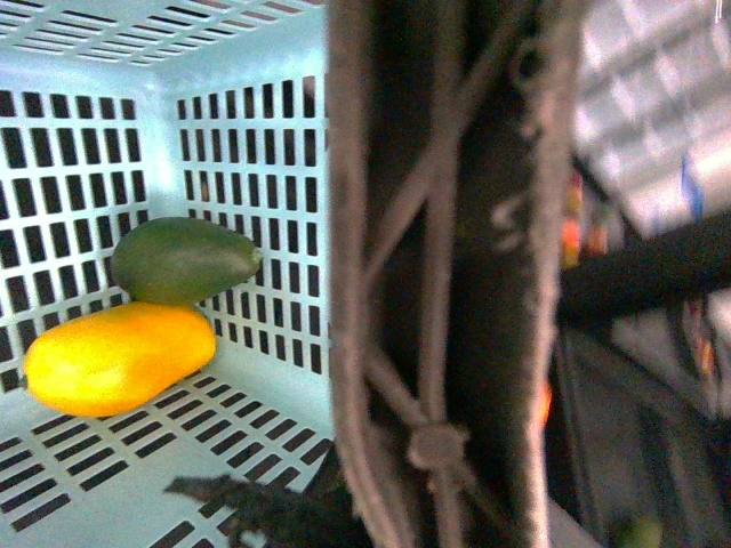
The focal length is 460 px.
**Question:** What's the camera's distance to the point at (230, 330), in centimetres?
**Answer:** 33.1 centimetres.

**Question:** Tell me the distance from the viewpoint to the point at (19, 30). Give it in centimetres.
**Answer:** The camera is 20.4 centimetres from the point at (19, 30).

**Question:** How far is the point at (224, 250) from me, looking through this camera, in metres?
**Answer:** Somewhere near 0.283 metres.

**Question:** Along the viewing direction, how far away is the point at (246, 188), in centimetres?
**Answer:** Maybe 28.8 centimetres.

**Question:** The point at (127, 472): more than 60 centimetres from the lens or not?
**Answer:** Nope.

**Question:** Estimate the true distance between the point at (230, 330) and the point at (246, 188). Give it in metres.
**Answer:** Roughly 0.106 metres.

